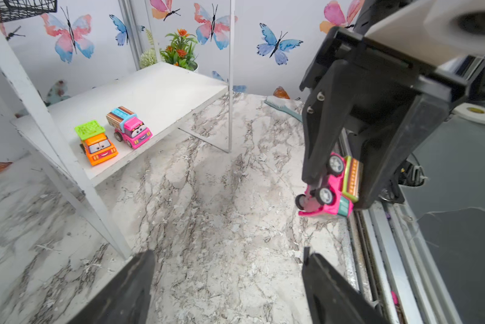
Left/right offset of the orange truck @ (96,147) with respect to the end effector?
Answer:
I'd say 147 mm to the left.
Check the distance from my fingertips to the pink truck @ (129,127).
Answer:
204 mm, roughly.
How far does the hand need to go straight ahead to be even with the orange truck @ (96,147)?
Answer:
The orange truck @ (96,147): 142 mm.
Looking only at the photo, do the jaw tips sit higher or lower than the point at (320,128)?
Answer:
In the photo, the jaw tips appear lower than the point at (320,128).
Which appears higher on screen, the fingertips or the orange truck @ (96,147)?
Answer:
In the shot, the orange truck @ (96,147) appears higher than the fingertips.
